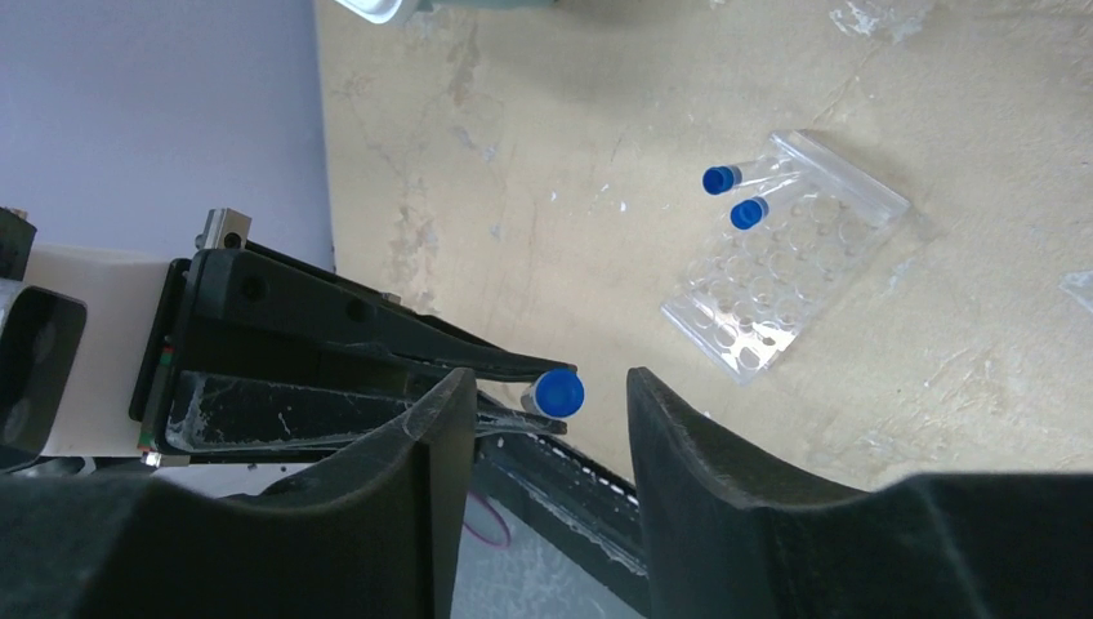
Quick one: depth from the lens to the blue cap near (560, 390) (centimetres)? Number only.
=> 15.3
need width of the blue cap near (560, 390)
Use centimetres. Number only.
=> 1.3
